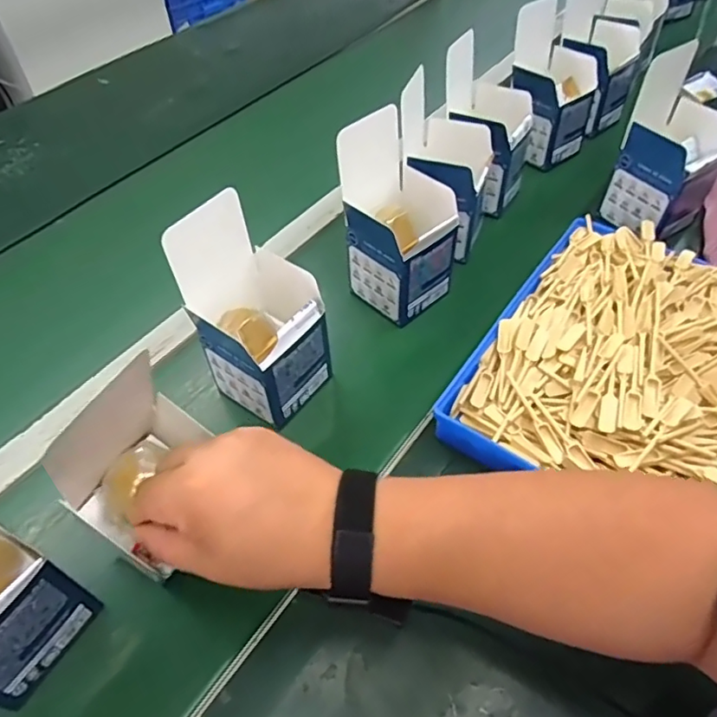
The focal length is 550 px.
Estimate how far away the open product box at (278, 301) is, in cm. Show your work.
Edge pixels: (209, 199), (294, 416)
Actual span ≈ 20.1 cm
Span in the image = sqrt((294 - 209)^2 + (416 - 199)^2) = 233 px
Distance = focal length * actual span / span in the image = 550 * 20.1 / 233 = 47.4 cm
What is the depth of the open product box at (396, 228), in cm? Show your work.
Edge pixels: (388, 104), (410, 321)
Actual span ≈ 21.8 cm
Span in the image = sqrt((410 - 388)^2 + (321 - 104)^2) = 218 px
Distance = focal length * actual span / span in the image = 550 * 21.8 / 218 = 55.0 cm
